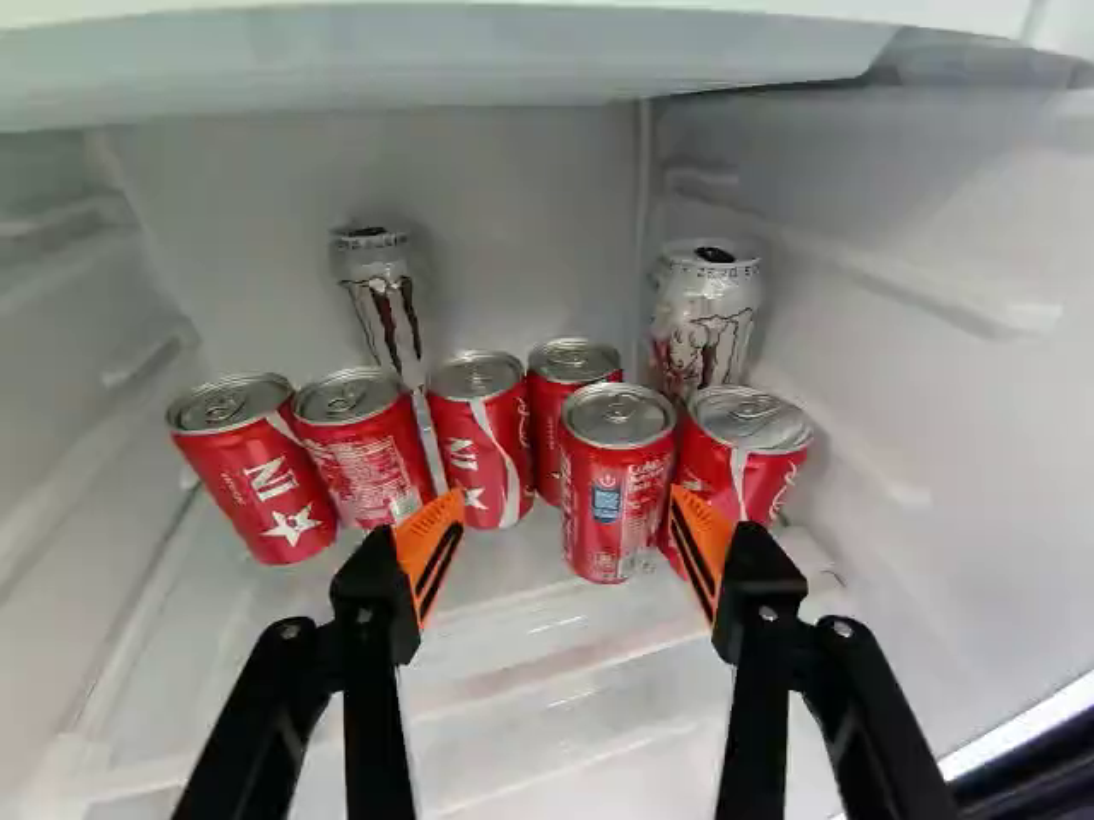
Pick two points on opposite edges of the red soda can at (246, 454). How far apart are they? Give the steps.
Real span ≈ 10.6 cm
Endpoints: (220, 380), (284, 562)
Span in the image = √((284 − 220)² + (562 − 380)²) = 193 px
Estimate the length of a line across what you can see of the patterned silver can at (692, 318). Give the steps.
Real span ≈ 5.6 cm
Endpoints: (653, 314), (755, 325)
Span in the image = √((755 − 653)² + (325 − 314)²) = 103 px
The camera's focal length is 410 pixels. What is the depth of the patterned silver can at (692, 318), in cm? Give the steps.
Distance from the camera = focal length × real span / span in the image = 410 × 5.6 / 103 = 22.3 cm
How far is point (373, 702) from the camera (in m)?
0.095
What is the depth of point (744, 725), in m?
0.091
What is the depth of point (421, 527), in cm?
15.4
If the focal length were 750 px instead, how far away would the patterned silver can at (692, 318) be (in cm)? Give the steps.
Distance from the camera = focal length × real span / span in the image = 750 × 5.6 / 103 = 40.8 cm
